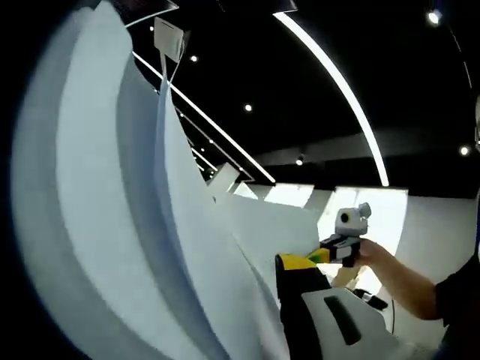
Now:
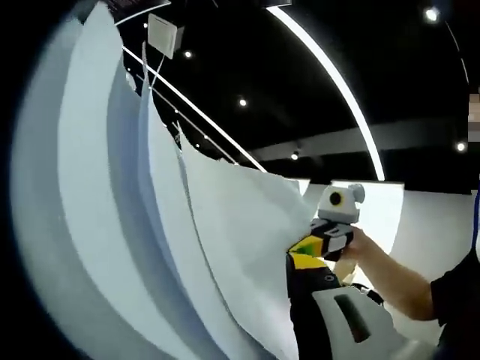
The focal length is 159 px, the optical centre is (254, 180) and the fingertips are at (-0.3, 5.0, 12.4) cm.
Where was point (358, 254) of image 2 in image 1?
[366, 260]
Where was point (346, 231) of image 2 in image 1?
[352, 242]
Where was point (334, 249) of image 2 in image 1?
[341, 257]
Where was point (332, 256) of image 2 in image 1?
[347, 263]
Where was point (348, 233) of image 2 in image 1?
[354, 244]
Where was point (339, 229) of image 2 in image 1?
[346, 241]
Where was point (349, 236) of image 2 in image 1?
[355, 246]
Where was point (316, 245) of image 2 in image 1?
[324, 255]
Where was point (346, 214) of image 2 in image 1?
[354, 229]
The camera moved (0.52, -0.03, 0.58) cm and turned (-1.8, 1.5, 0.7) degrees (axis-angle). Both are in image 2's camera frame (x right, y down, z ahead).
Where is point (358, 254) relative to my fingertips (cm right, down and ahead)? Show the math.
Match in image 1: (366, 260)
Lens distortion: too large to triangulate
Depth by eye ≈ 24.6 cm
Right of the camera ≈ 21.3 cm
Down from the camera ≈ 15.3 cm
From the fingertips = (right, down, depth) - fingertips = (21.3, 15.3, 24.6) - (-0.3, 5.0, 12.4) = (21.6, 10.3, 12.2) cm
Would the fingertips close on that exact spot? no
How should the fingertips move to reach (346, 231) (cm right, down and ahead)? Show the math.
Match in image 1: (352, 242)
Lens distortion: too large to triangulate
Depth by eye ≈ 21.5 cm
Right of the camera ≈ 14.8 cm
Down from the camera ≈ 8.3 cm
From the fingertips = (right, down, depth) - fingertips = (14.8, 8.3, 21.5) - (-0.3, 5.0, 12.4) = (15.1, 3.3, 9.1) cm
Would the fingertips close on that exact spot? no
